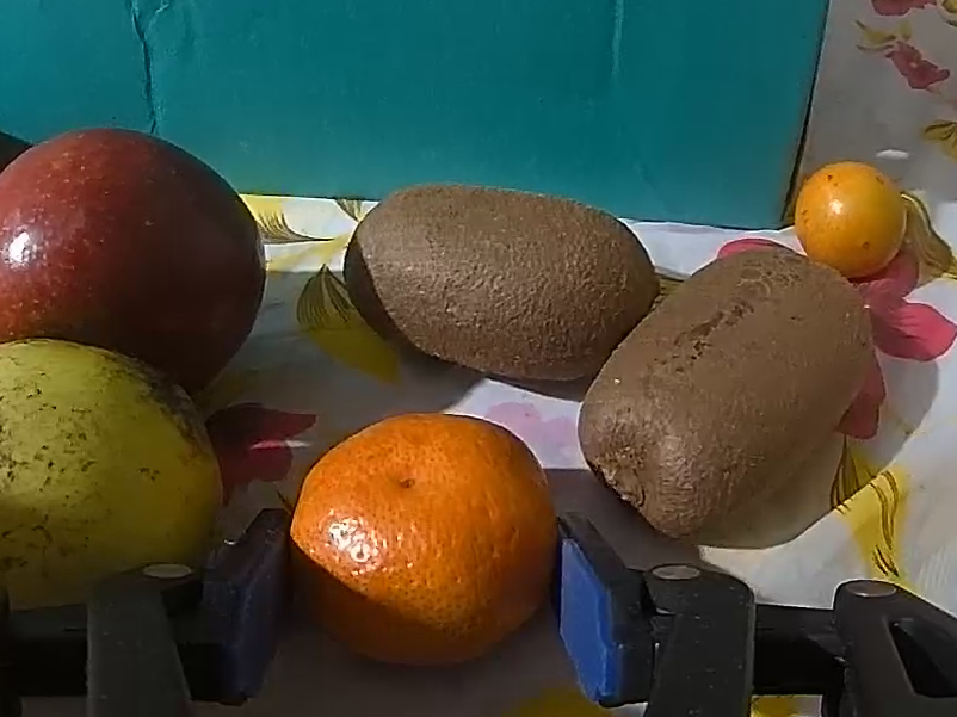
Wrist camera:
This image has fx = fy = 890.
If the yellow-green fruit at (x=50, y=464) were pushed sideways until it fit snugly against the brown kiwi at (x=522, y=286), which way would it travel in the photo, left or right?
1: right 2: left
1
Would a block dropped immediately to the image-left of the yellow-green fruit at (x=50, y=464) crowd the space between the yellow-green fruit at (x=50, y=464) and the brown kiwi?
1: no 2: yes
1
Turn the image a quarter turn anticlockwise: which of the mandarin at (x=421, y=524) or the brown kiwi is then nearer the right-hand edge?
1: the brown kiwi 2: the mandarin
2
Does `assert z(the brown kiwi) <= z(the mandarin at (x=421, y=524))` pass, with z the distance along the camera's optical axis?
1: yes 2: no
2
